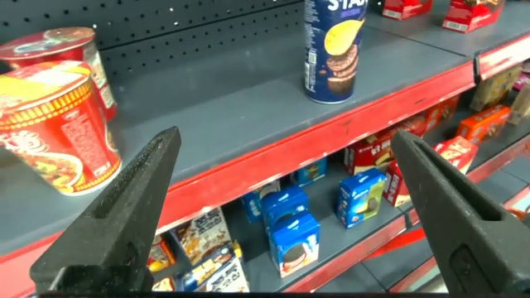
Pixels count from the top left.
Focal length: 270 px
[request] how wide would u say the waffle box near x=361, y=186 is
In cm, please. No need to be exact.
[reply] Approximately 12 centimetres.
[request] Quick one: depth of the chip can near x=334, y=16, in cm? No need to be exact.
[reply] 28 centimetres, roughly.
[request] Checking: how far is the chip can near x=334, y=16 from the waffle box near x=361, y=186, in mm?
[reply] 403 millimetres or so.
